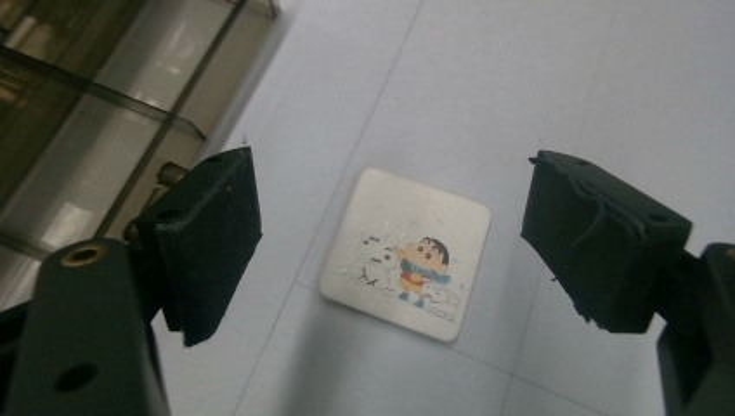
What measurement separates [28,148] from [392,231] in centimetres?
16.8

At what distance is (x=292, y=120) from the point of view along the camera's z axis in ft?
0.568

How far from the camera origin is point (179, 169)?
151 mm

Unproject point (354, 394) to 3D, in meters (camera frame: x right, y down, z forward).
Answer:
(-0.005, 0.070, 0.142)

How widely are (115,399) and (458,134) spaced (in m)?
0.155

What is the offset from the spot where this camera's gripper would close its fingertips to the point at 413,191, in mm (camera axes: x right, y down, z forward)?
(15, -2, 51)

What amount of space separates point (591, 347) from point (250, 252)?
13.3 cm

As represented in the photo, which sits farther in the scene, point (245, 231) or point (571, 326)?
point (571, 326)

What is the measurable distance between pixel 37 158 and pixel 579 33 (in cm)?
26.3

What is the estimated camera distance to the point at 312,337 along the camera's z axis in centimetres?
14.8

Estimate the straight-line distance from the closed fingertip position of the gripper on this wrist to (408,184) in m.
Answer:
0.054

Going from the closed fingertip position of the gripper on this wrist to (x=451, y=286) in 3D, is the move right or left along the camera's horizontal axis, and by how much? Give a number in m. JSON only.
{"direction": "right", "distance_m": 0.028}

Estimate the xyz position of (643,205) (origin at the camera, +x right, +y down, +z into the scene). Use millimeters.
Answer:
(56, -1, 76)

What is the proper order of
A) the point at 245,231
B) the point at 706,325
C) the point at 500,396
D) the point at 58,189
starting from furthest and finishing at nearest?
the point at 58,189, the point at 500,396, the point at 245,231, the point at 706,325

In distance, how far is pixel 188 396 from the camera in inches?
5.63

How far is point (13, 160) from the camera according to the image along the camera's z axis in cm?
16.6

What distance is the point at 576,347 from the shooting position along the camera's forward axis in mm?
145

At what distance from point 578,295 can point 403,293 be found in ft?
0.233

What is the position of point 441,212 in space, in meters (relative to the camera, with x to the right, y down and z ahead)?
(0.030, 0.002, 0.156)

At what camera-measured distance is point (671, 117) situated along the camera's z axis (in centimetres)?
17.1

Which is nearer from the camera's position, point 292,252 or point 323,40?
point 292,252

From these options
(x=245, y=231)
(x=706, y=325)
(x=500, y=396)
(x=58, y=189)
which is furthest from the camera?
(x=58, y=189)

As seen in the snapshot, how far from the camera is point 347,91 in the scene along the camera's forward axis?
177 mm

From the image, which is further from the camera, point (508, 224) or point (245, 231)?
point (508, 224)

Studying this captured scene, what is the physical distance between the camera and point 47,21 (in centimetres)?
16.9

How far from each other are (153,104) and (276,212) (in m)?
0.081

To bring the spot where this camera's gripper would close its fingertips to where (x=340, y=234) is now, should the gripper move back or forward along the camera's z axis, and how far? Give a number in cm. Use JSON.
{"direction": "forward", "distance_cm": 4.6}
